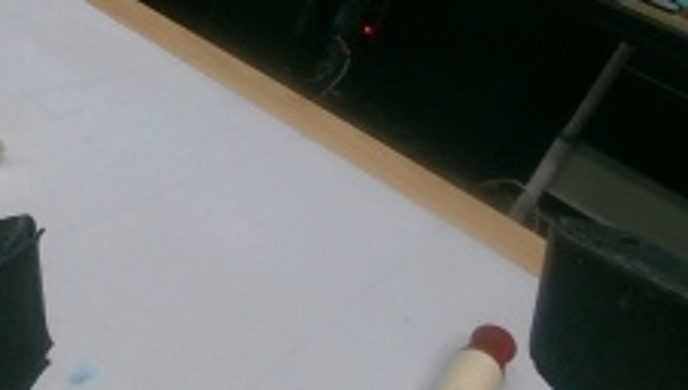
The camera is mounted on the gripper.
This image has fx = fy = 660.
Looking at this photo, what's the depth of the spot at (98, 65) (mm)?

Its depth is about 462 mm.

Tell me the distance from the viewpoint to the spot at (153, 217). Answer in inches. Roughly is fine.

It's 13 in away.

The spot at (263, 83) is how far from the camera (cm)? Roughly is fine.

Looks like 58 cm.

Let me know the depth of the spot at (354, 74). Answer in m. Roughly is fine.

About 2.11 m.

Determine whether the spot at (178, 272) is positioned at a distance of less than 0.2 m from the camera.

No

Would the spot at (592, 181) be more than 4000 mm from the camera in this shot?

No

